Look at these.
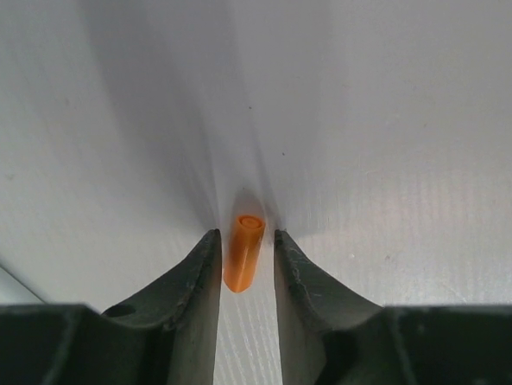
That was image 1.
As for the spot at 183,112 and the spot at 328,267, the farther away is the spot at 328,267.
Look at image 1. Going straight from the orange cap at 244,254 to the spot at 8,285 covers 0.111 metres.
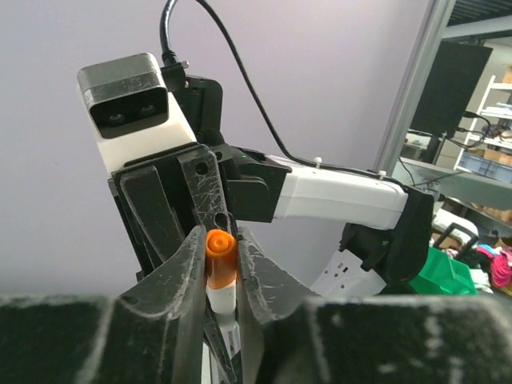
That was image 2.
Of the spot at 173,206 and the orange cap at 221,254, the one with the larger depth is the spot at 173,206.
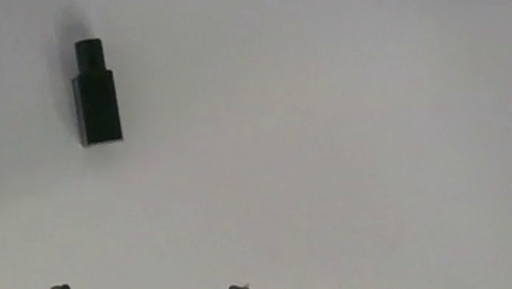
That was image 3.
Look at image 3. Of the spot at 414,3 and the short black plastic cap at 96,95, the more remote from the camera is the spot at 414,3.
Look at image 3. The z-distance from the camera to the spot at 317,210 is 0.247 metres.
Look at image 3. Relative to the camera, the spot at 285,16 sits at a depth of 0.242 metres.
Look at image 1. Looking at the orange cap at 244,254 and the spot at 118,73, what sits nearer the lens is the spot at 118,73.
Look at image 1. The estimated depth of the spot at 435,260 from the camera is 0.151 metres.
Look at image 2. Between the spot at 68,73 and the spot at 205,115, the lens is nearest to the spot at 205,115.
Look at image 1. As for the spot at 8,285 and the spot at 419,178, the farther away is the spot at 8,285.
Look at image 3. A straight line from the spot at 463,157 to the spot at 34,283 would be 0.181 metres long.
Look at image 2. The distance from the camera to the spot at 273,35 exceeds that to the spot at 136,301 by 0.559 metres.
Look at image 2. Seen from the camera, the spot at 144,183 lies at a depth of 0.186 metres.
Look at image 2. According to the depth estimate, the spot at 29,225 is 0.654 metres from the camera.
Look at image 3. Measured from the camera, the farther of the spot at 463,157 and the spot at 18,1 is the spot at 463,157.
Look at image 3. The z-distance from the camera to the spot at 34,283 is 0.199 metres.
